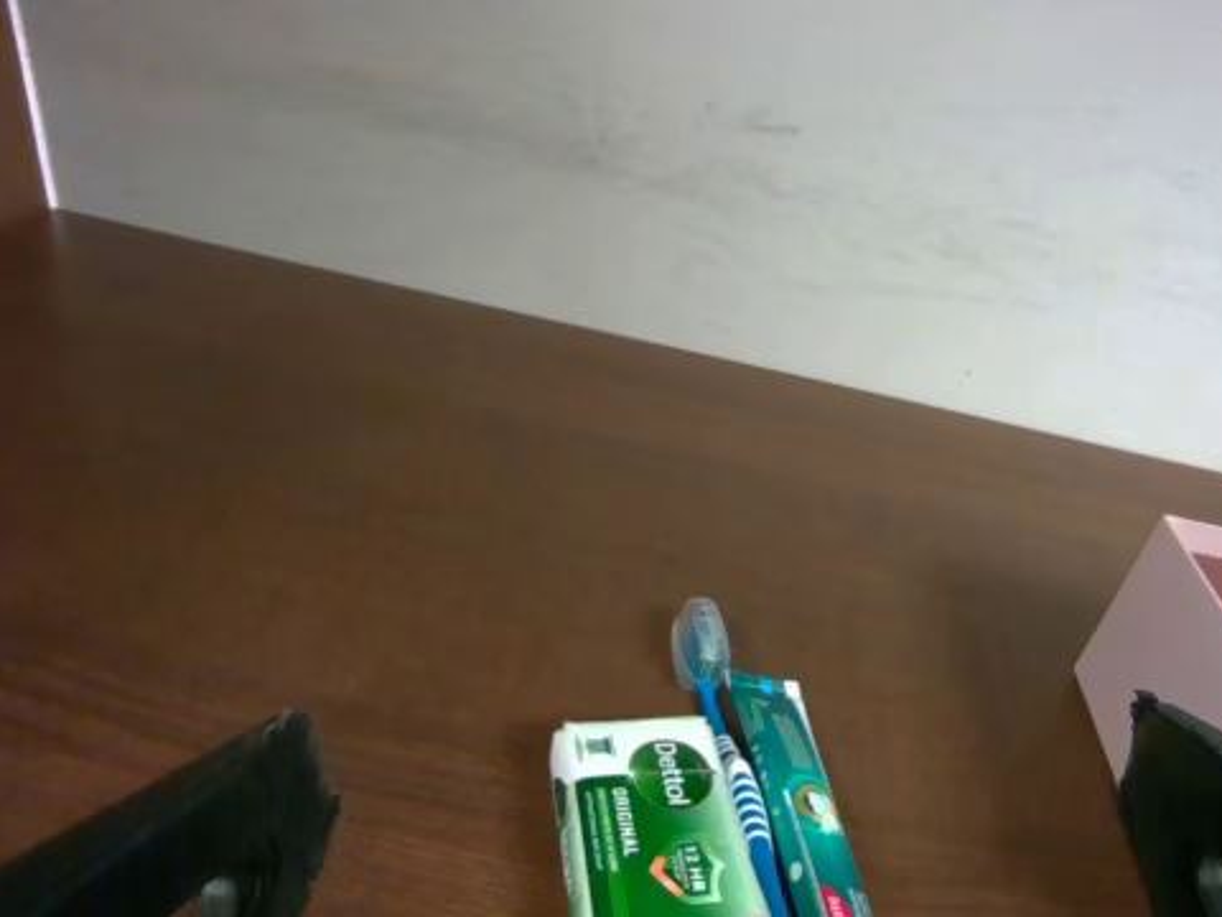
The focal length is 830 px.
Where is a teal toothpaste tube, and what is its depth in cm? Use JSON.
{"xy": [813, 844], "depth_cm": 26.6}
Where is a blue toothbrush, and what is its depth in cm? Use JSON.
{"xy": [698, 625], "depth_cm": 33.8}
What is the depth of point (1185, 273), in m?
0.568
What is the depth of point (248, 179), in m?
0.598
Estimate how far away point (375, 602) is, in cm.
34.3
